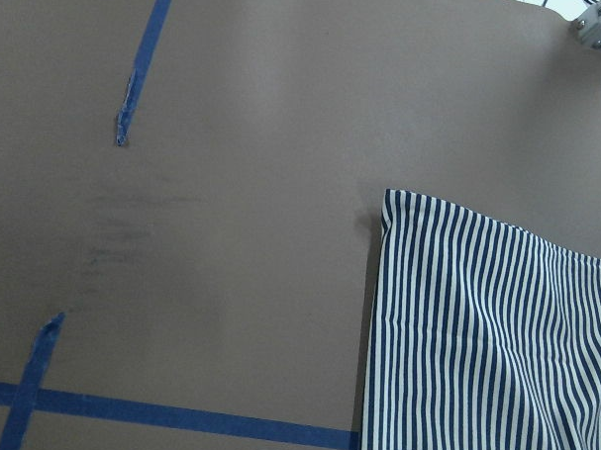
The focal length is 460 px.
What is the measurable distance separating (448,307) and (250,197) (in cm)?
14.6

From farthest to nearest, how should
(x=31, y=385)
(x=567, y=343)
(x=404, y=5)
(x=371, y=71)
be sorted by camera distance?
(x=404, y=5) > (x=371, y=71) > (x=567, y=343) > (x=31, y=385)

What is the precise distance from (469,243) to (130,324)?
8.71 inches

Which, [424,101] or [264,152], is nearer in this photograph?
[264,152]

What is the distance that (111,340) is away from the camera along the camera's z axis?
0.793 ft

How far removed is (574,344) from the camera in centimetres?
32.1

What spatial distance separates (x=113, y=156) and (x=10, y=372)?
0.128m

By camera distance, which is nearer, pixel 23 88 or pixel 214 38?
pixel 23 88

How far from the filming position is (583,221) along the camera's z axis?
365mm

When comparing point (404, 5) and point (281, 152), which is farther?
point (404, 5)

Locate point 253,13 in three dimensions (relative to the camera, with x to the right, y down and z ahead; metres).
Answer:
(-0.035, -0.159, 0.347)

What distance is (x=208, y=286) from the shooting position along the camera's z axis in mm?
266

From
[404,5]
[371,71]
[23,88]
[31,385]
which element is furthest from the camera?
[404,5]

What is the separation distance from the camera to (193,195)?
0.928 ft

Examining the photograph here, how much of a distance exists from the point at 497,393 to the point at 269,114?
234mm

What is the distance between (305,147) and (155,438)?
198mm

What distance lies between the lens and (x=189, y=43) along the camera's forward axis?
1.057ft

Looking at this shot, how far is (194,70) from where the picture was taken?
31.5cm

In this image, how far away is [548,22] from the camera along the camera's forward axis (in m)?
0.443

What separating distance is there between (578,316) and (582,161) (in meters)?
0.139

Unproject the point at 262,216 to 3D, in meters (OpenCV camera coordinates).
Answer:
(-0.024, -0.006, 0.291)

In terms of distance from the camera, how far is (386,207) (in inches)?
12.16

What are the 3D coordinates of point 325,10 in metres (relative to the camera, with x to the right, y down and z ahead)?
(0.020, -0.171, 0.369)
